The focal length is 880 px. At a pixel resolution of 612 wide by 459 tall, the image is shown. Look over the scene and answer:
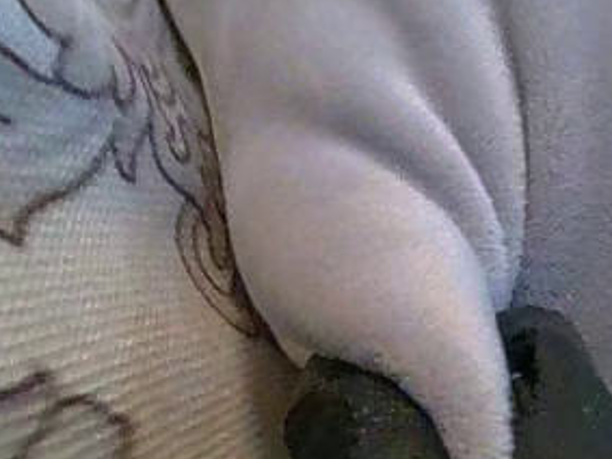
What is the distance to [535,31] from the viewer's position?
0.103 meters

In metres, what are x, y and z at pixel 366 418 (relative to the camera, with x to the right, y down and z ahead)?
(0.005, 0.016, 0.074)

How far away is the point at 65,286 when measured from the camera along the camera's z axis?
0.319ft

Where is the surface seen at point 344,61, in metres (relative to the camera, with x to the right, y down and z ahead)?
(0.005, -0.019, 0.103)

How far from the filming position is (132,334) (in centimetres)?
10.0

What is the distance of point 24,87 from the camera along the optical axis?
10.4 cm

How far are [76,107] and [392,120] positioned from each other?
0.040 metres

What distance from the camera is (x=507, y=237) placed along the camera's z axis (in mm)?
97

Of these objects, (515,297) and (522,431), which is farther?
(515,297)

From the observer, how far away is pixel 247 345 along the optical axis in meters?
0.112

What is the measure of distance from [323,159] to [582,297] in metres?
0.034

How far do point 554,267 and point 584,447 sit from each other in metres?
0.036

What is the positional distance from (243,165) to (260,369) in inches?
1.00

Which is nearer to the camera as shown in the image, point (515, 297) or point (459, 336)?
point (459, 336)

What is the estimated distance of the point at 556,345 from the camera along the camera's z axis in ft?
0.255

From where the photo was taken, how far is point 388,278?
0.277 ft

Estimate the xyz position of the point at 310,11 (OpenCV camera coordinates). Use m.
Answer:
(0.001, -0.027, 0.112)

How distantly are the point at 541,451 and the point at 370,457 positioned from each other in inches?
0.53

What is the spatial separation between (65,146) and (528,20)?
0.184 feet

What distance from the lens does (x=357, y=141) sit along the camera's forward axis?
0.323ft

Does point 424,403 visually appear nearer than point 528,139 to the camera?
Yes
